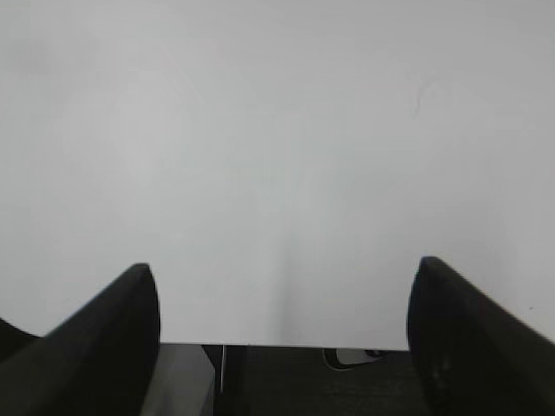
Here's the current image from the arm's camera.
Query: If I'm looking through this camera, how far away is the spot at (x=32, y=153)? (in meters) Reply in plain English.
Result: The camera sees the spot at (x=32, y=153) at a depth of 0.238 meters.
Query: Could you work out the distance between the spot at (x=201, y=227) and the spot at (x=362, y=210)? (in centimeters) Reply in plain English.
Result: From the spot at (x=201, y=227) to the spot at (x=362, y=210) it is 7.9 centimeters.
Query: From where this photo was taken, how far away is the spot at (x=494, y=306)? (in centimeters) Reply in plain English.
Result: The spot at (x=494, y=306) lies at roughly 9.6 centimeters from the camera.
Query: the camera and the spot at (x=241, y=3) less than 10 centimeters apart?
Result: no
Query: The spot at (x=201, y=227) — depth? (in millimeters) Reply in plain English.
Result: In camera coordinates, the spot at (x=201, y=227) has a depth of 241 millimeters.
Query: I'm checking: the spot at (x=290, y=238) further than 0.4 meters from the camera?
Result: no
